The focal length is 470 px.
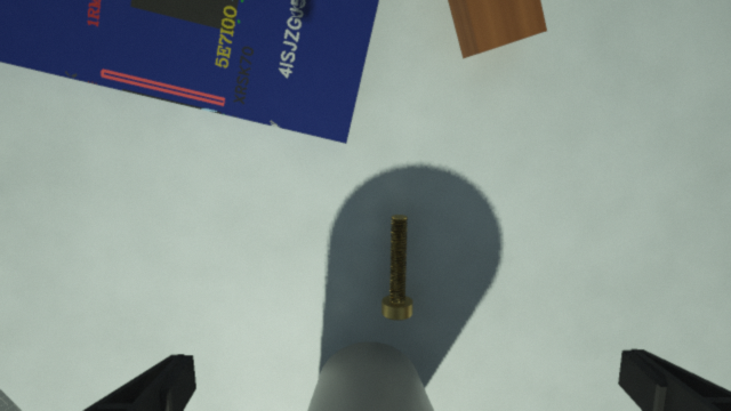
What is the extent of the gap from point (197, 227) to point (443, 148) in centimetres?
12.3

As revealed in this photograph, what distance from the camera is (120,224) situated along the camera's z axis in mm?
222

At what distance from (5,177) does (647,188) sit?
30.3cm

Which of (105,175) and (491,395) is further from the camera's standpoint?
(491,395)

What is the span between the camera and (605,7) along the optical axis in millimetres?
204

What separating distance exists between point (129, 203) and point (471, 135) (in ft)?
0.537

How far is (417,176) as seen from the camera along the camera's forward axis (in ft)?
0.721

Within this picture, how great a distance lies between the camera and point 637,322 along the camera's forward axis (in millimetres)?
240

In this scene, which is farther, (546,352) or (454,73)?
(546,352)

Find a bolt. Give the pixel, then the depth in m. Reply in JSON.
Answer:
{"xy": [396, 296], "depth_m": 0.222}

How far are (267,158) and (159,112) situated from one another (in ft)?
0.171

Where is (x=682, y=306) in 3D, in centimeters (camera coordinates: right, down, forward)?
(16.2, 5.2, 23.8)

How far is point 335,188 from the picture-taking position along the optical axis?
8.67 inches

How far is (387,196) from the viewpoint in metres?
0.222

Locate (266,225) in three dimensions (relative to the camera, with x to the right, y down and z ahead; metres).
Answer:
(-0.048, 0.010, 0.224)

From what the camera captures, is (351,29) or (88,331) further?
(88,331)

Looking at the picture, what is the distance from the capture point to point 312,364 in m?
0.242

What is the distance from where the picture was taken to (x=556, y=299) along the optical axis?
9.29 inches
